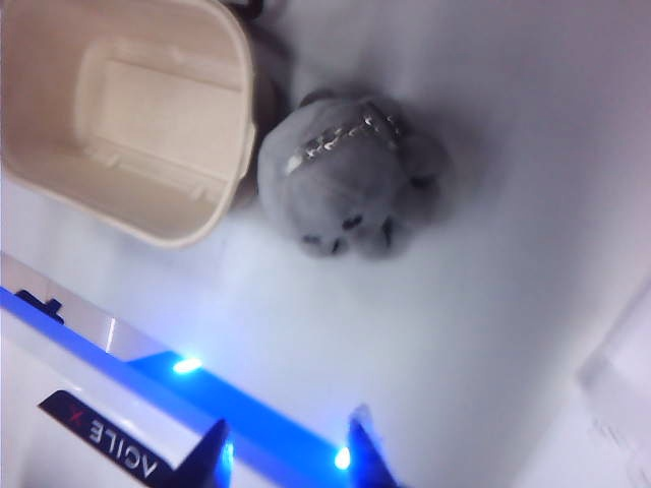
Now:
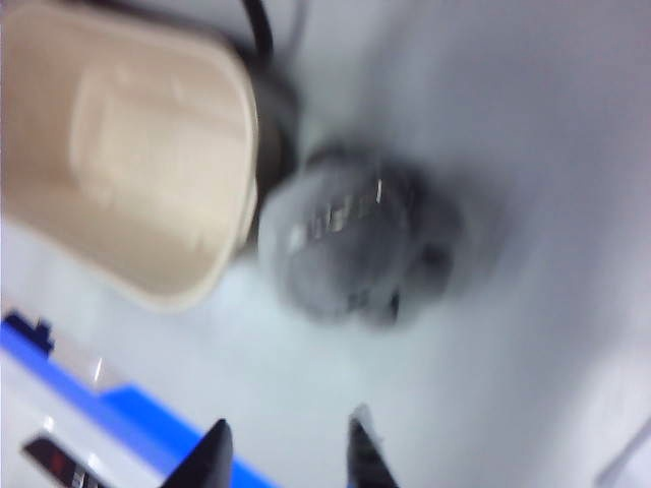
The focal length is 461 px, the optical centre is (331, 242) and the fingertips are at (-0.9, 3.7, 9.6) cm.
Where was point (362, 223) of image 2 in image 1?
[352, 148]
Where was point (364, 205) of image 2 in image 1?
[354, 131]
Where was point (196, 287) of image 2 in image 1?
[201, 228]
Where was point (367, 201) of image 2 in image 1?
[356, 128]
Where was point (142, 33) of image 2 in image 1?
out of view
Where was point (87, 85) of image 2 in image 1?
[90, 61]
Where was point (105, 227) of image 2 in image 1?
[111, 183]
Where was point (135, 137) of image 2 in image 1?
[137, 102]
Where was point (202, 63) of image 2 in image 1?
[199, 12]
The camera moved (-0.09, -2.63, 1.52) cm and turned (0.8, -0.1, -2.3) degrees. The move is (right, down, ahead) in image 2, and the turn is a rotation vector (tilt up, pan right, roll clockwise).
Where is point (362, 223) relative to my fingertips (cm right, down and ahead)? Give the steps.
In image 1: (352, 148)
Lens distortion: small
Corrected for the turn = (352, 148) rotated by (-0.8, 0.1, 2.3) degrees = (356, 156)
Shift in y = 156 - 223 = -67 px
Pixels from centre = 156 - 242 = -86 px
Depth = (focal length × move down - pixels from centre × move ahead) / shift = (461 × (-2.63) - (-86) × 1.52) / (-67) = (-1212.43 - (-130.72)) / (-67) = -1081.71 / (-67) = 16.1 cm
Right of the camera = (x - centre x) × depth / focal length = (362 - 331) × 16.1 / 461 = 1.1 cm
Down from the camera = (y - centre y) × depth / focal length = (223 - 242) × 16.1 / 461 = -0.7 cm
Offset = (right, down, depth) - fingertips = (1.1, -0.7, 16.1) - (-0.9, 3.7, 9.6) = (2.0, -4.4, 6.5) cm
Between the fingers? no
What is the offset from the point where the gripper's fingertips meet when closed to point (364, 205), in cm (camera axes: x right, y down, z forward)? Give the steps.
In image 1: (354, 131)
Lens distortion: small
Corrected for the turn = (354, 131) rotated by (-0.8, 0.1, 2.3) degrees = (359, 139)
Shift in y = 139 - 205 = -66 px
Pixels from centre = 139 - 242 = -103 px
Depth = (focal length × move down - pixels from centre × move ahead) / shift = (461 × (-2.63) - (-103) × 1.52) / (-66) = (-1212.43 - (-156.56)) / (-66) = -1055.87 / (-66) = 16.0 cm
Right of the camera = (x - centre x) × depth / focal length = (364 - 331) × 16.0 / 461 = 1.1 cm
Down from the camera = (y - centre y) × depth / focal length = (205 - 242) × 16.0 / 461 = -1.3 cm
Offset = (right, down, depth) - fingertips = (1.1, -1.3, 16.0) - (-0.9, 3.7, 9.6) = (2.0, -5.0, 6.4) cm
Between the fingers? no
